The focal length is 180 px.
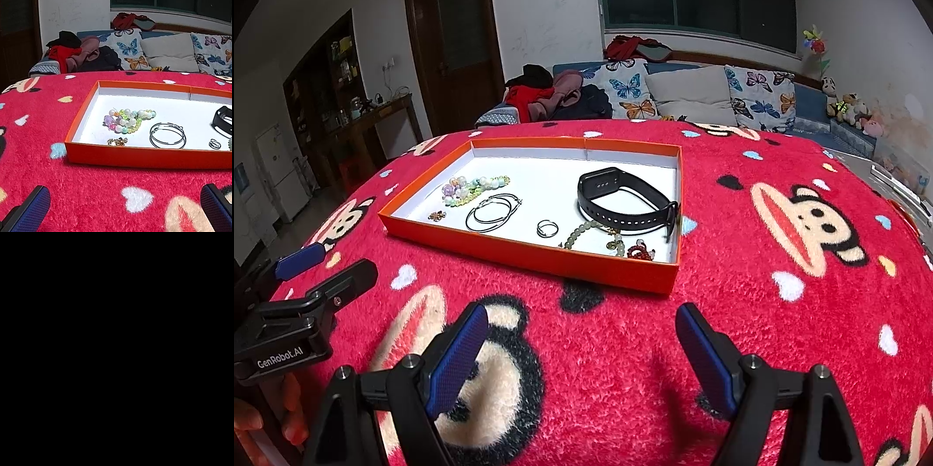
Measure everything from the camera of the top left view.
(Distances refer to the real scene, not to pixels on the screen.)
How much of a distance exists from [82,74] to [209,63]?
1.680 meters

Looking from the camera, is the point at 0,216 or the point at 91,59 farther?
the point at 91,59

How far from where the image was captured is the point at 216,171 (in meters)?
0.186

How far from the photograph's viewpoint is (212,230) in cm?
12.3

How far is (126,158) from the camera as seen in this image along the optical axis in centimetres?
19.0

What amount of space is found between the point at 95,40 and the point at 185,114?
1.472 meters

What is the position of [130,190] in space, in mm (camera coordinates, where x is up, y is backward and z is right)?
(-75, -171, 15)

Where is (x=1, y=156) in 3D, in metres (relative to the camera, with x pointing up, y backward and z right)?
(-0.053, -0.216, -0.164)

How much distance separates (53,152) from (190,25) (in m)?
2.726

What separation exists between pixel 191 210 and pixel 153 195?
0.041 meters

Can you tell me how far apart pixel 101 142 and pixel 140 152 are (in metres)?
0.069

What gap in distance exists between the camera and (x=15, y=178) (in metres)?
0.184

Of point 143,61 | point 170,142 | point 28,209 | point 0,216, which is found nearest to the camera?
point 28,209

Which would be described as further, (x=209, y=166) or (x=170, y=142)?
(x=170, y=142)

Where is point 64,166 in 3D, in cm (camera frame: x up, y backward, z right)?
(-5.9, -20.2, -6.1)

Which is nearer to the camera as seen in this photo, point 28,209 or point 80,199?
point 28,209

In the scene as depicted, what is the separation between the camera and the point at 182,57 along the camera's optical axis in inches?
68.36

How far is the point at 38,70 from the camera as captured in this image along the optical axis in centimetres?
118.5

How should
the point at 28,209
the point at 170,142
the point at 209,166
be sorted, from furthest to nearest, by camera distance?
1. the point at 170,142
2. the point at 209,166
3. the point at 28,209

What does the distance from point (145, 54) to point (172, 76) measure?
4.478 ft

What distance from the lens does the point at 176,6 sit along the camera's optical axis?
230.7 cm

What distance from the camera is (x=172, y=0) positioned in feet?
7.414

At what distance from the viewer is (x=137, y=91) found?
0.349 metres
